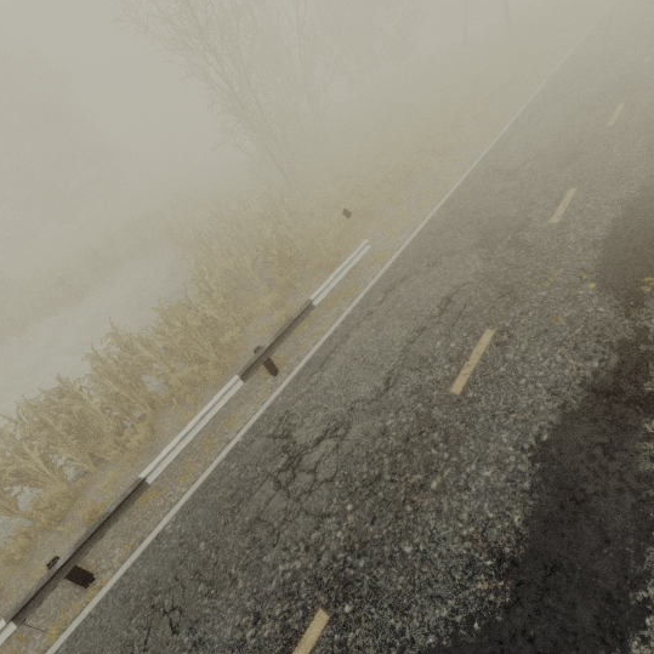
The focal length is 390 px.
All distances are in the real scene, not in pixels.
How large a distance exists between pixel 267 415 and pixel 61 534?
16.3 ft

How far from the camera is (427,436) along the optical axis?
601 cm

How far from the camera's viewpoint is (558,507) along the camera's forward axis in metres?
4.63

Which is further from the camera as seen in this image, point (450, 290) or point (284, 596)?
point (450, 290)

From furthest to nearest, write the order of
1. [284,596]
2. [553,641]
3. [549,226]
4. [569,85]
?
[569,85] → [549,226] → [284,596] → [553,641]

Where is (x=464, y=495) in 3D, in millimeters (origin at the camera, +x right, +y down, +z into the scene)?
(1813, 2218, 5158)

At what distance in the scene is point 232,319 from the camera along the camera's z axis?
11.2 meters

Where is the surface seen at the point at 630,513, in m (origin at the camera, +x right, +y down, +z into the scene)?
(3.37, 2.07, 4.32)

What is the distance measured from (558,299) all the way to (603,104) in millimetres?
9485

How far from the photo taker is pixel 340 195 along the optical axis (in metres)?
15.6

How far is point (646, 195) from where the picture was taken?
8.02 m

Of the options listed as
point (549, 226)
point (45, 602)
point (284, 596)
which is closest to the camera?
point (284, 596)

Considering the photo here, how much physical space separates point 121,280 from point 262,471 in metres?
18.9

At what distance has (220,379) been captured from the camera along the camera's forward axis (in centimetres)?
995

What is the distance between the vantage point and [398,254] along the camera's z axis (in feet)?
35.1

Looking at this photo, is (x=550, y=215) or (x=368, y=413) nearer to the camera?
(x=368, y=413)

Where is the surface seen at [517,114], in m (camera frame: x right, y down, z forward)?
(7.43, -8.30, 14.78)

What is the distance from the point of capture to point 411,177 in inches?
579

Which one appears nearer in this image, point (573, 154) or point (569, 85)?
point (573, 154)

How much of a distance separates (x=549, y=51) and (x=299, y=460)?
81.6 ft

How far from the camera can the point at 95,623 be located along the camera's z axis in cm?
621

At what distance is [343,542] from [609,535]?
3135mm
